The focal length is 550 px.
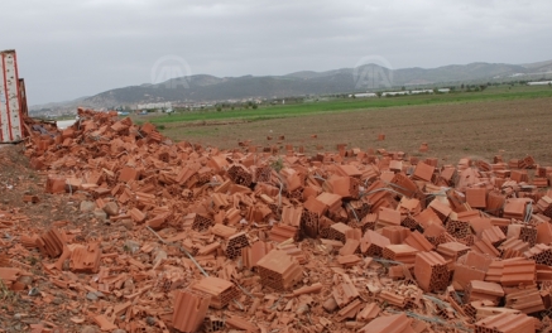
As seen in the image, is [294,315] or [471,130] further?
[471,130]

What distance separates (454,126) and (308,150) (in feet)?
37.1

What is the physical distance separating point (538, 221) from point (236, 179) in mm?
4628

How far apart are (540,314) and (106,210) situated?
18.5 ft

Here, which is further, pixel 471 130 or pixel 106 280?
pixel 471 130

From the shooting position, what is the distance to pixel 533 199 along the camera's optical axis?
9.78 metres

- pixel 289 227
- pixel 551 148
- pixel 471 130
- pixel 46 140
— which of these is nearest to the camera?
pixel 289 227

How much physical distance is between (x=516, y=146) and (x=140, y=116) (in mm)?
54316

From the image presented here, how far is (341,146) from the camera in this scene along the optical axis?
1698 cm

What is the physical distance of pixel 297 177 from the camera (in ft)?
28.9

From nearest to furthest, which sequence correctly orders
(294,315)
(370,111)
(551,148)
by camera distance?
(294,315) < (551,148) < (370,111)

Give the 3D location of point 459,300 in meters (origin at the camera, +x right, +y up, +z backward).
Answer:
(1.94, -1.43, -5.91)

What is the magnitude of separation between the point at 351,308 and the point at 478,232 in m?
3.15

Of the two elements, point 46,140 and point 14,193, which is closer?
point 14,193

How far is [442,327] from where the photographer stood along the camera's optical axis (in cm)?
520

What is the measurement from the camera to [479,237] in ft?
24.9

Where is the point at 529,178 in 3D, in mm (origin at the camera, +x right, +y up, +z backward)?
(6001, -296, -13415)

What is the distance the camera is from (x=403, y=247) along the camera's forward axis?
6565 millimetres

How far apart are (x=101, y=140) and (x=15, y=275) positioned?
7390 millimetres

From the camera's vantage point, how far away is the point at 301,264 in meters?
6.36

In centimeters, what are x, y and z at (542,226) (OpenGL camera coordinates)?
(362, -82, -769)

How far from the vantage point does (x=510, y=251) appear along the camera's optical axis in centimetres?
695

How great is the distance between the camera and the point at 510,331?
175 inches
